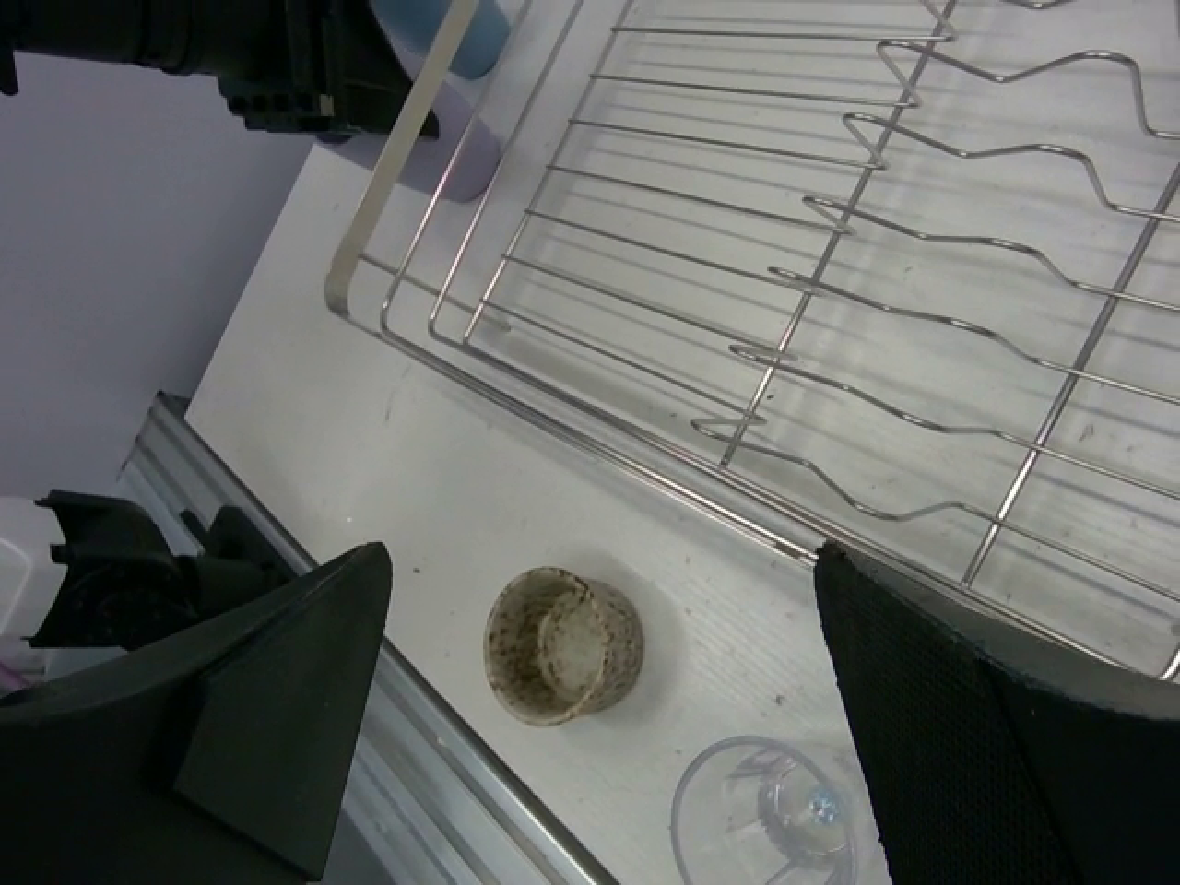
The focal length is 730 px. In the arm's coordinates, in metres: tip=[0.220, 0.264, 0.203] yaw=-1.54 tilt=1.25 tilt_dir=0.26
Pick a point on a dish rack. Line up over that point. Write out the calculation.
Dish rack: at (825, 266)
Where the gripper would land: (857, 610)
Error right in the image: about 0.003 m
Error up in the image: about 0.159 m
Image right, in the arm's axes = (cos(yaw), sin(yaw)) = (cos(-1.54), sin(-1.54)) = (0.031, -1.000)
Image up, in the arm's axes = (-sin(yaw), cos(yaw)) = (1.000, 0.031)
Move = error right * image right + error up * image up = 0.003 * (0.031, -1.000) + 0.159 * (1.000, 0.031) = (0.159, 0.002) m
Target = tip + move = (0.220, 0.264) + (0.159, 0.002) = (0.379, 0.266) m
Length of the move = sqrt(0.159^2 + 0.002^2) = 0.159 m
Lined up already (within 0.02 m)? 0.159 >= 0.02, so no
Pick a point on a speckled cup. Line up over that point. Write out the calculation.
Speckled cup: at (563, 640)
Where the gripper would land: (857, 610)
Error right in the image: about -0.147 m
Error up in the image: about -0.007 m
Image right, in the arm's axes = (cos(yaw), sin(yaw)) = (cos(-1.54), sin(-1.54)) = (0.031, -1.000)
Image up, in the arm's axes = (-sin(yaw), cos(yaw)) = (1.000, 0.031)
Move = error right * image right + error up * image up = -0.147 * (0.031, -1.000) + (-0.007) * (1.000, 0.031) = (-0.012, 0.147) m
Target = tip + move = (0.220, 0.264) + (-0.012, 0.147) = (0.208, 0.411) m
Length of the move = sqrt((-0.012)^2 + 0.147^2) = 0.147 m
Lined up already (within 0.02 m)? 0.147 >= 0.02, so no
